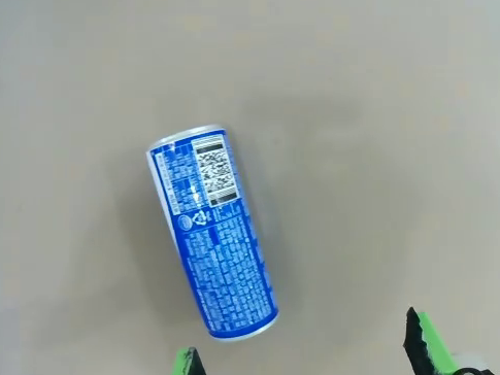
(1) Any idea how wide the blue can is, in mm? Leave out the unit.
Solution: 49
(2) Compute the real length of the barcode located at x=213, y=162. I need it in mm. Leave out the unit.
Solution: 40
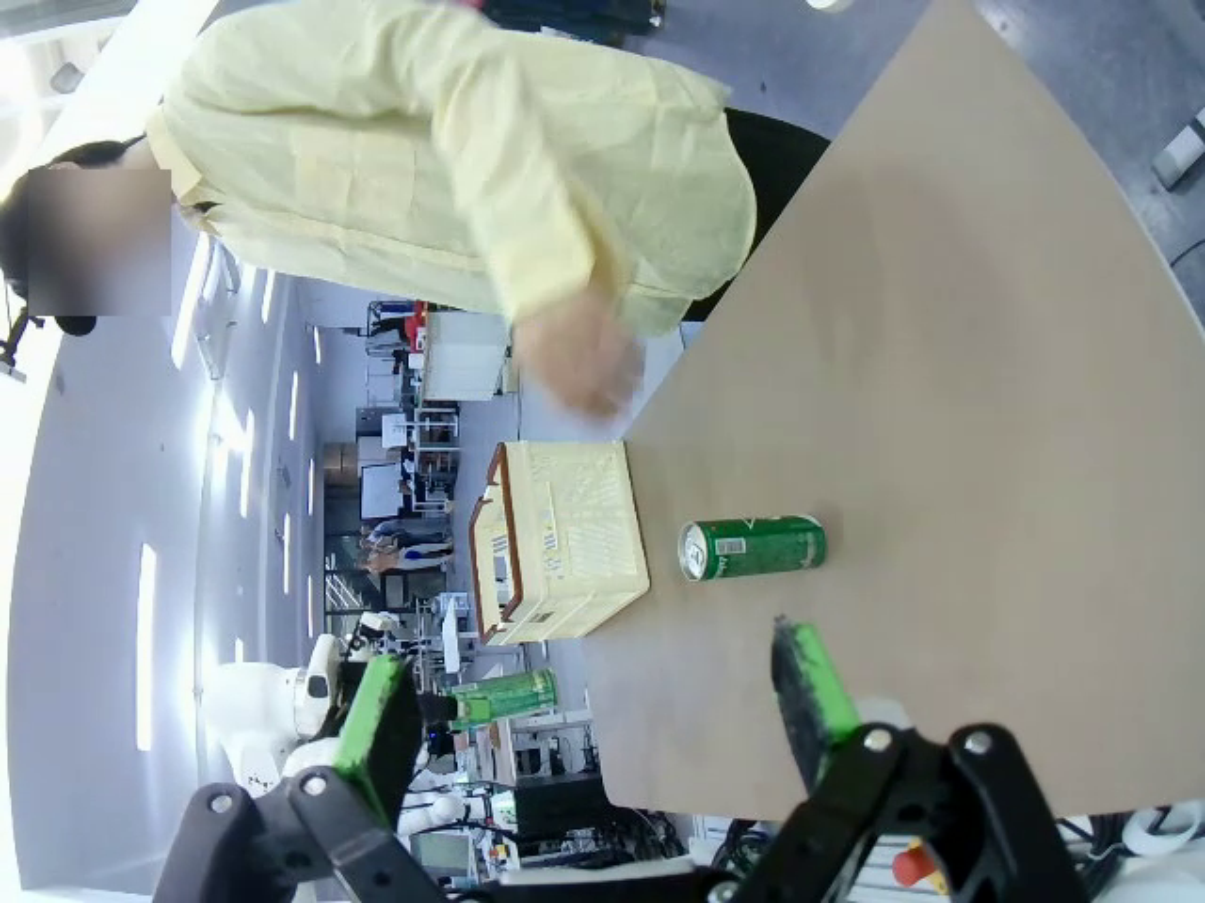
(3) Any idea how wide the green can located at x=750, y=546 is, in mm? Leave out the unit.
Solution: 48
